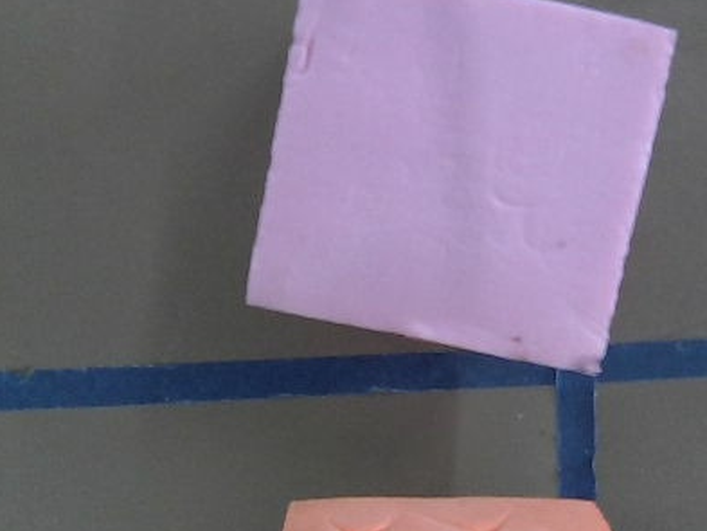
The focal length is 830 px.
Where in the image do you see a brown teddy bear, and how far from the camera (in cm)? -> I don't see a brown teddy bear.
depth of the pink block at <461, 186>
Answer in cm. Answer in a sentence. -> The z-distance from the camera to the pink block at <461, 186> is 14 cm.
